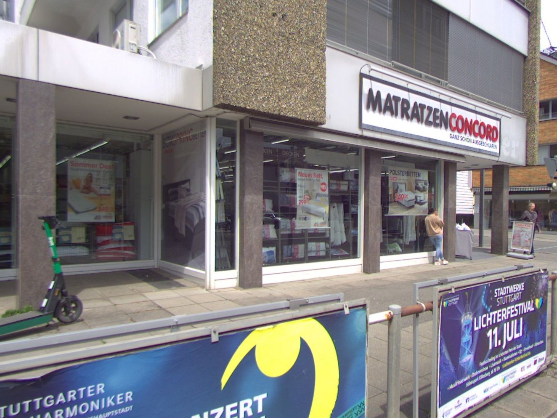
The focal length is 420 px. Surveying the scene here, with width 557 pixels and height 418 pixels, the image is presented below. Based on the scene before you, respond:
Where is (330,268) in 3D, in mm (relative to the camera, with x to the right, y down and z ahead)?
(1098, 1215, 8811)

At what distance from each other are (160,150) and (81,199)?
181 cm

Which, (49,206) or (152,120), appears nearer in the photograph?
(49,206)

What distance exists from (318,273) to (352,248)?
8.06 feet

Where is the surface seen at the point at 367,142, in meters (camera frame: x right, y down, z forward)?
(1.90, -1.36, 8.78)

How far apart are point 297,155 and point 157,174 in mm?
3019

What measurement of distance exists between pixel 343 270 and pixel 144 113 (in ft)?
16.3

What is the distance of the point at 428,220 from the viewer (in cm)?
1082

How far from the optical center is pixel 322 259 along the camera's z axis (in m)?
8.88

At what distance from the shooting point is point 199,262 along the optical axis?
7605 mm

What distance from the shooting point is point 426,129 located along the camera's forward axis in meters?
9.82

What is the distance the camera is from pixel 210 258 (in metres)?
7.22

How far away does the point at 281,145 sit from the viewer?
9091mm

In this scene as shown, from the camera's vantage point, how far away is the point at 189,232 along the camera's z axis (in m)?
7.94

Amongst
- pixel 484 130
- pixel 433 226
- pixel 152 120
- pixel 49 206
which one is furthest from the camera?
pixel 484 130

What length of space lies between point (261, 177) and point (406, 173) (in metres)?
4.01

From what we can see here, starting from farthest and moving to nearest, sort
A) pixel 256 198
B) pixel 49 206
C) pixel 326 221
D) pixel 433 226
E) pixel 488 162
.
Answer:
1. pixel 488 162
2. pixel 433 226
3. pixel 326 221
4. pixel 256 198
5. pixel 49 206

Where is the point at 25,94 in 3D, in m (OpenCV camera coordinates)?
(-3.13, -1.37, 5.44)

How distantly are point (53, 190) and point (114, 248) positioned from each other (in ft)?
11.6

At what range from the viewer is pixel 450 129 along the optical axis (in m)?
10.5

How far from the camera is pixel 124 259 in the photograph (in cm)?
879

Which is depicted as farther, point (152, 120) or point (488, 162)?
point (488, 162)
